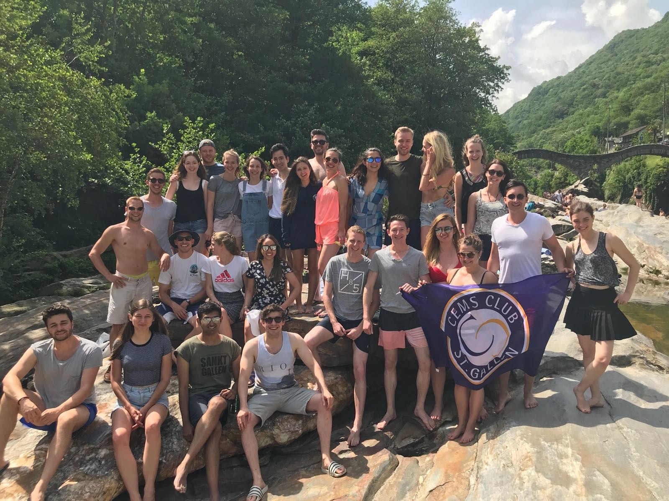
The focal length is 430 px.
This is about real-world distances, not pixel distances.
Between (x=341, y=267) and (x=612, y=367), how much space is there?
12.9 ft

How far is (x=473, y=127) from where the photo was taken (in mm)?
31828

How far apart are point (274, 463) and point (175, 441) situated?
1316mm

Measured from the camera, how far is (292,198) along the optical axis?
6.57 m

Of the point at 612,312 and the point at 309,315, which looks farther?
the point at 309,315

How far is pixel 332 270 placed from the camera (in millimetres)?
5707

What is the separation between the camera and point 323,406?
5.10 metres

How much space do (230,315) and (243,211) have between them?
5.78 ft

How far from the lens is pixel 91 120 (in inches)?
442

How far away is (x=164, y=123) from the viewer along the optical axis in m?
16.9

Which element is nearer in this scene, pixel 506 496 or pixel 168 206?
pixel 506 496

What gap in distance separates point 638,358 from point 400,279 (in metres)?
3.82

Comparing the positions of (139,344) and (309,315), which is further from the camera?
(309,315)

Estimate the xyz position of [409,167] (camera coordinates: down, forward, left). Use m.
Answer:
(-1.19, 6.21, -1.07)

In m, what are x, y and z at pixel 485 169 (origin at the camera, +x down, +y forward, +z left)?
(-1.06, 5.68, -1.98)

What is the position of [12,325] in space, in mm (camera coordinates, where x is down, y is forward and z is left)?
(1547, 8938, 6639)

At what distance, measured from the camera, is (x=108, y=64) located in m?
17.9

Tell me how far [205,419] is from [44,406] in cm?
174

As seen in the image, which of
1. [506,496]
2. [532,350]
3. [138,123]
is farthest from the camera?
[138,123]

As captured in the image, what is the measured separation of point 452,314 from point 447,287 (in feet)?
1.08

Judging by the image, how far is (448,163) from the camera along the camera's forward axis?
5.95 metres

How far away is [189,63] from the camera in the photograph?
21.8 meters

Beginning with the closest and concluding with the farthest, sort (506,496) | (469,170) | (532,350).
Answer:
(506,496) < (532,350) < (469,170)
